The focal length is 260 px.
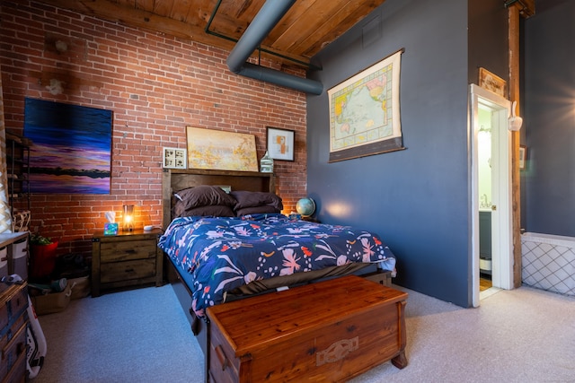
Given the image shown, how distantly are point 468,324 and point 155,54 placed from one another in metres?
4.56

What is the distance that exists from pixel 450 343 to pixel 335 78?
3588 millimetres

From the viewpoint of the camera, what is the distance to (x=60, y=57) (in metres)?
3.00

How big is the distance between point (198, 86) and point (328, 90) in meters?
1.98

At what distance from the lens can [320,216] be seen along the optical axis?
14.3ft

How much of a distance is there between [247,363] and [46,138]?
333 centimetres

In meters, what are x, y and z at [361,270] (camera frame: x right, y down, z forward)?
(0.64, 0.69, 2.28)

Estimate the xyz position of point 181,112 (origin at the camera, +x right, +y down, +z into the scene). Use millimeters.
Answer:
(-1472, -1103, 3664)

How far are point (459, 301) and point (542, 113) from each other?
2.68 meters

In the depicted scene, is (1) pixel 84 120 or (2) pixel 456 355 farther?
(1) pixel 84 120

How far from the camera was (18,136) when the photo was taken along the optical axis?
2.49 metres

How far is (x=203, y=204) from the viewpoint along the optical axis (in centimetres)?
317

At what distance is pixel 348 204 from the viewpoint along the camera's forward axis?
380 centimetres

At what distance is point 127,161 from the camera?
130 inches

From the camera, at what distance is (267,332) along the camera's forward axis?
3.89 ft

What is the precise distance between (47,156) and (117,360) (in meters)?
2.45

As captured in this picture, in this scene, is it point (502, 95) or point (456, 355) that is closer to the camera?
point (456, 355)

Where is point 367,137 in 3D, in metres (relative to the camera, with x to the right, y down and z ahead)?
(1.04, -0.70, 3.43)

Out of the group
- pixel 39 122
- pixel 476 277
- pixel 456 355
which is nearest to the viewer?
pixel 456 355

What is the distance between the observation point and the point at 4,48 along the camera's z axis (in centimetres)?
277

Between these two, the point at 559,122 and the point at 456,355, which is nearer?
the point at 456,355

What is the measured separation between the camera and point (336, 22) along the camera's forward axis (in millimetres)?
3633

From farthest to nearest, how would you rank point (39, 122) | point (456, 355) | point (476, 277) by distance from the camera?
point (39, 122) → point (476, 277) → point (456, 355)
